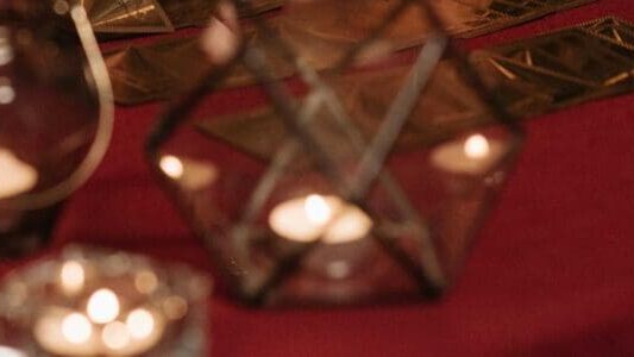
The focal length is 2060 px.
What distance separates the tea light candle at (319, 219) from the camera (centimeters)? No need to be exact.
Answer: 81 cm
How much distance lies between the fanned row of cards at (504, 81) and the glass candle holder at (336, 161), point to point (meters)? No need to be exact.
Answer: 0.21 m
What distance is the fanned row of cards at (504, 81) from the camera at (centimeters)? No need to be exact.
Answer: 98 cm
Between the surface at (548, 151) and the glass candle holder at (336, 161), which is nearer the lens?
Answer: The glass candle holder at (336, 161)
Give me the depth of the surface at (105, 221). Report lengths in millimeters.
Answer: 874 mm
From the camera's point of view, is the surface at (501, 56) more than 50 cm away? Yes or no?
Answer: Yes
